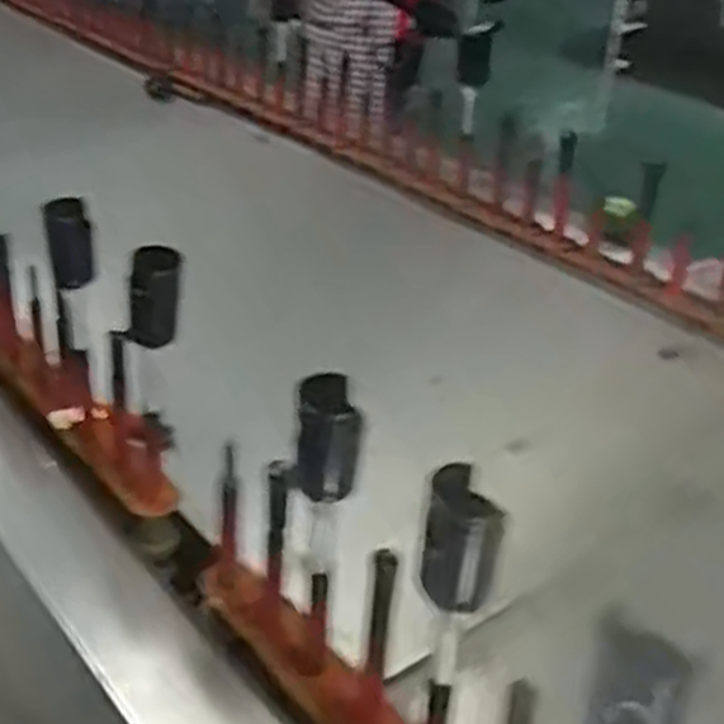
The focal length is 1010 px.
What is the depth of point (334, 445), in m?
0.59
